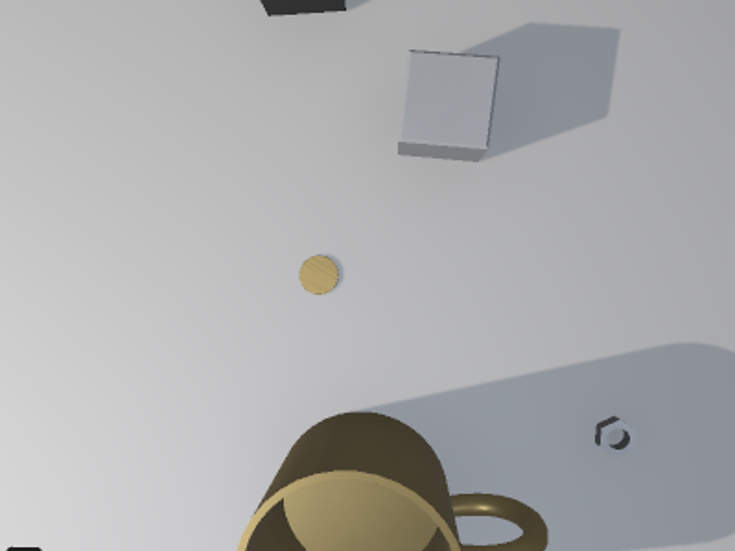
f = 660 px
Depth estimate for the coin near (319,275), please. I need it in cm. 32.6 cm
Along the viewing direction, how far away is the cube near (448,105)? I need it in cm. 28.5 cm
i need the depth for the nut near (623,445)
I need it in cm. 31.8 cm
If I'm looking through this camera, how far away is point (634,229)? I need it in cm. 32.1 cm
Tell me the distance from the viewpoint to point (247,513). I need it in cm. 33.2 cm
